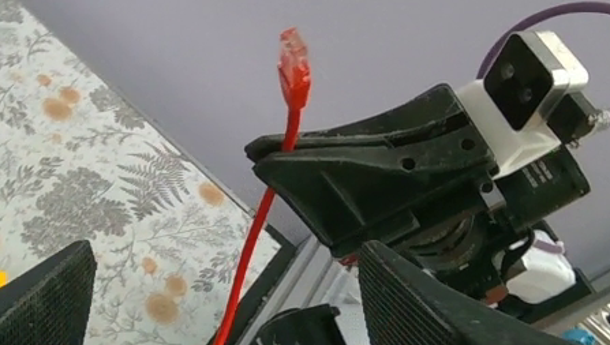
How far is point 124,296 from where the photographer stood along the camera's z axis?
62.3cm

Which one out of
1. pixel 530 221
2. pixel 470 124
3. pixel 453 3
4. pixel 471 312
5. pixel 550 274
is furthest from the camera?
pixel 453 3

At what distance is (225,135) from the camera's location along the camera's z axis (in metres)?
0.887

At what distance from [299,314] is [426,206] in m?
0.274

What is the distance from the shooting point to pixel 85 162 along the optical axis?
2.336 feet

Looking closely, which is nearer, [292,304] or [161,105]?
[292,304]

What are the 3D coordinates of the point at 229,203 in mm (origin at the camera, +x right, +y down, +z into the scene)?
(-109, 45, 834)

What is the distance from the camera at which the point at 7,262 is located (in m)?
0.560

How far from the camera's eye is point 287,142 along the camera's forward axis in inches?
11.08

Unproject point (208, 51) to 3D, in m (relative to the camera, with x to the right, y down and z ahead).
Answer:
(-0.142, -0.176, 0.840)

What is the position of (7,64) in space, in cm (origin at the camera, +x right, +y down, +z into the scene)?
(-39.4, -14.3, 73.6)

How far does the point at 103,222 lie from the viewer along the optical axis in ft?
2.197

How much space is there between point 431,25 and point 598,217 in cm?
31.1

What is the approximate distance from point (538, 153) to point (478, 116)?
0.036 m

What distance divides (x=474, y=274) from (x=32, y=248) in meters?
0.435

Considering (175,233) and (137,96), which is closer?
(175,233)

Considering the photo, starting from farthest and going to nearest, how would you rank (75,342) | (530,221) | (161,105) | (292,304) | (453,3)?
(161,105) > (292,304) > (453,3) > (530,221) > (75,342)

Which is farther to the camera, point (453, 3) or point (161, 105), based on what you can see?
point (161, 105)

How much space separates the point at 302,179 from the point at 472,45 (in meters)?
0.495

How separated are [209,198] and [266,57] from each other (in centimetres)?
21.1

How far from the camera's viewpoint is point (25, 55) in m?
0.770

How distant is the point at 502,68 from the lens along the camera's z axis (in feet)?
1.080

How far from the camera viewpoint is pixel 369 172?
11.99 inches
